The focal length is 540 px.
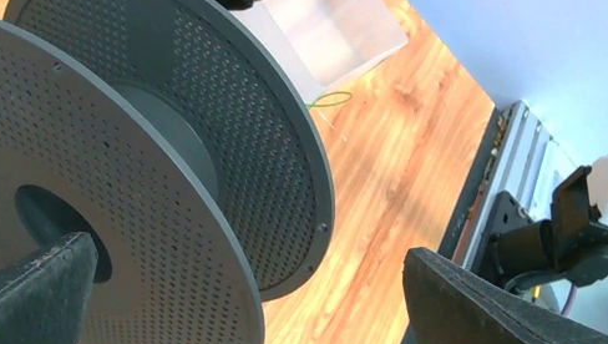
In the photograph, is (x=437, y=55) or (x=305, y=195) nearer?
(x=305, y=195)

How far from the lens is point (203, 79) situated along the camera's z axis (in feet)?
0.714

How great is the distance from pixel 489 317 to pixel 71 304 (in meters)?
0.095

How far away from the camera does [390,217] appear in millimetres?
529

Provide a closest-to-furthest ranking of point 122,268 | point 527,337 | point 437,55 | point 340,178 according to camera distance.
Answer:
point 527,337 → point 122,268 → point 340,178 → point 437,55

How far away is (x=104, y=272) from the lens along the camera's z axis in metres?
0.215

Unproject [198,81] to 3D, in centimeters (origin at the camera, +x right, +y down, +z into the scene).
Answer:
(-4.4, -3.7, 21.9)

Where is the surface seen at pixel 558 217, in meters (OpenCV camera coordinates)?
(0.237, 0.043, 0.527)

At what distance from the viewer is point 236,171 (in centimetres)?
23.8

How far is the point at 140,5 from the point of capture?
0.691 ft

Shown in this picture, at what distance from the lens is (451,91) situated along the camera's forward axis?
707 mm

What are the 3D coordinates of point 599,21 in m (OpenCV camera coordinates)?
(0.378, -0.192, 0.732)

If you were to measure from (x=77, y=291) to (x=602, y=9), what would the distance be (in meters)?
0.769

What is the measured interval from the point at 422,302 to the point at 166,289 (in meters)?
0.106

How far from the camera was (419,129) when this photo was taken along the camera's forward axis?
2.044 feet

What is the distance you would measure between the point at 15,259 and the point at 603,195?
45.5 cm

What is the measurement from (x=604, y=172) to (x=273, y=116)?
1.249ft

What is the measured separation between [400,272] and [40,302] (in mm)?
427

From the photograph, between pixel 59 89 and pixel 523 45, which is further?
pixel 523 45

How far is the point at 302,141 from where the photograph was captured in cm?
21.3

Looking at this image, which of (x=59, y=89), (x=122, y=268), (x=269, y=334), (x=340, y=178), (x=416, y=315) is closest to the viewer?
(x=416, y=315)

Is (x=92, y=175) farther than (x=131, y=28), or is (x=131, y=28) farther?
(x=131, y=28)

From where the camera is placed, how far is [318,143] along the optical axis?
21.3cm
